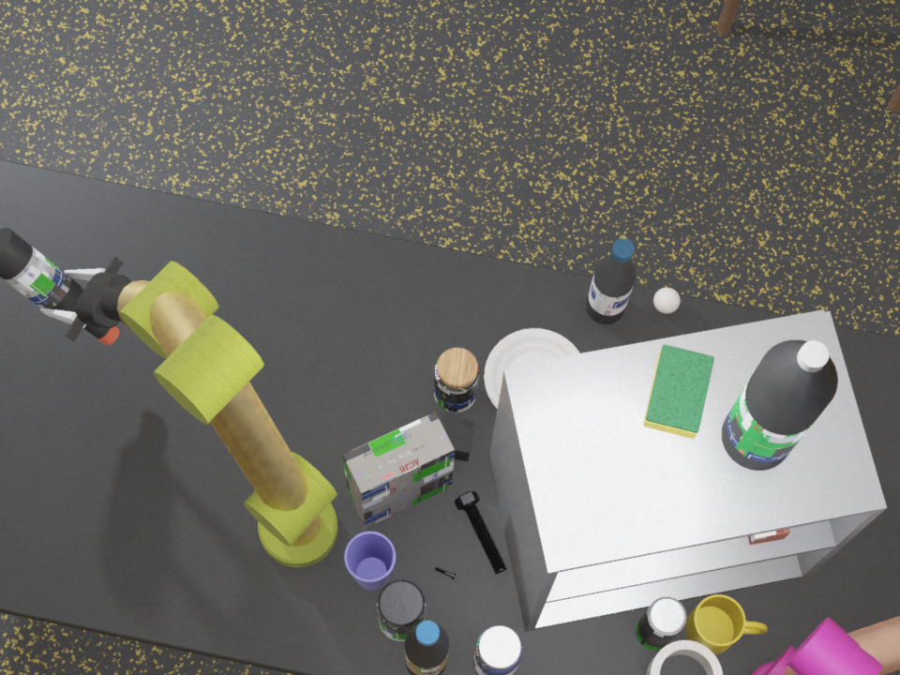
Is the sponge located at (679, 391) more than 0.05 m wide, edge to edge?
yes

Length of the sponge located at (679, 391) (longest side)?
roughly 0.11 m

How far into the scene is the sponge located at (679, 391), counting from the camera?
roughly 2.04 m

